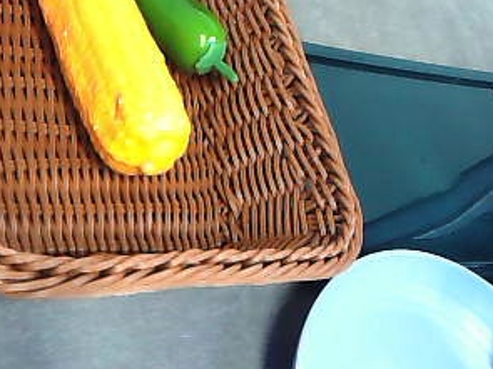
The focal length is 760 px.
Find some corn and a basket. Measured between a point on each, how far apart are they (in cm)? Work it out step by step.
Corn: pixel (129, 99), depth ~ 32.8 cm
Basket: pixel (32, 216), depth ~ 33.4 cm
Gap across the image ~ 6.6 cm
Depth gap = 33.4 - 32.8 = 0.6 cm
Straight-line distance = sqrt(gap across the image**2 + depth gap**2) = sqrt(6.6**2 + 0.6**2) = 6.6 cm
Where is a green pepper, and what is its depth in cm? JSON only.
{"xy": [191, 35], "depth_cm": 38.2}
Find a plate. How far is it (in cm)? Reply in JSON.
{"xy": [406, 324], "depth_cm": 42.7}
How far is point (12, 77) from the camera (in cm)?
36.2
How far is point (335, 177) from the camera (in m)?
0.361
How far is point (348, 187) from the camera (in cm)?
35.8
